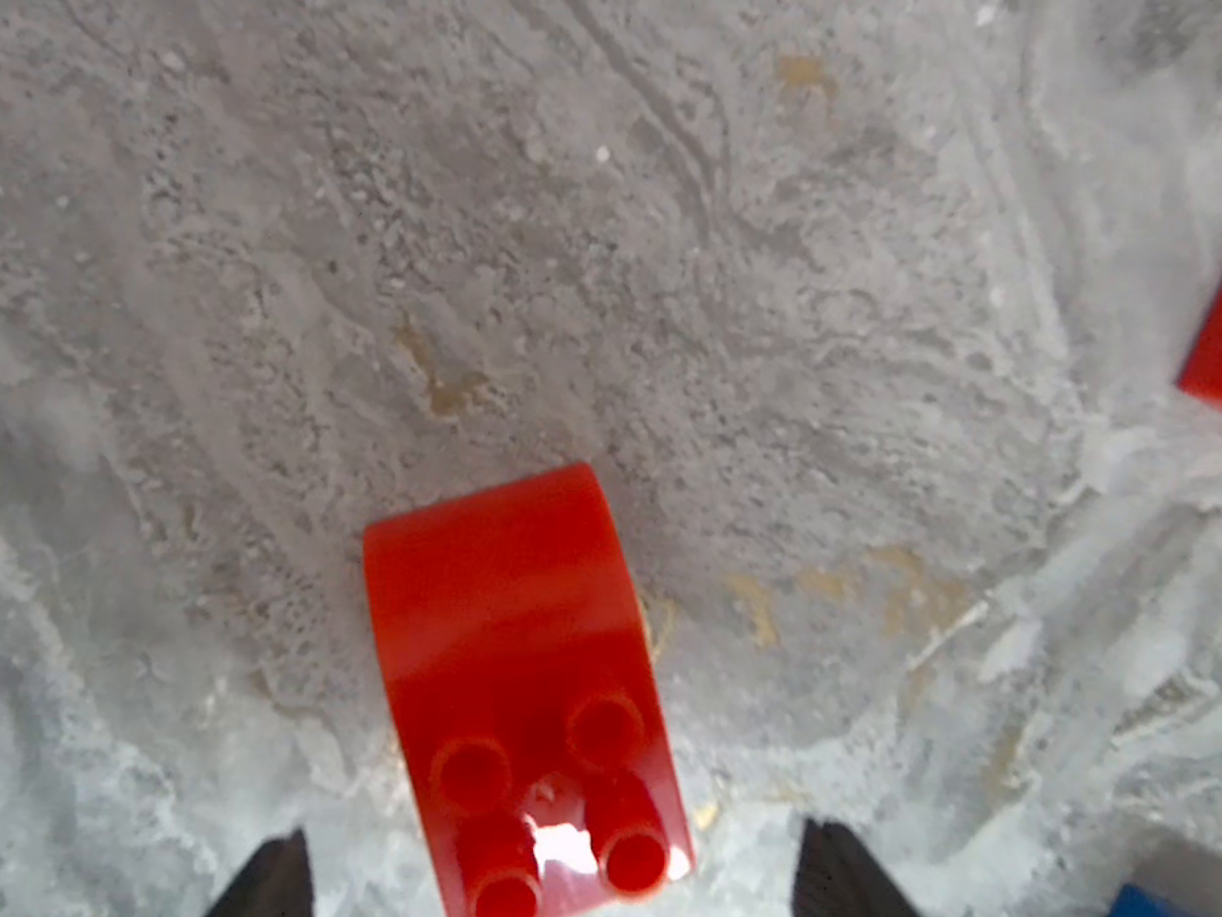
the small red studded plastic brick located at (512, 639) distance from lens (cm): 10.4
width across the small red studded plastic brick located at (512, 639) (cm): 3.0
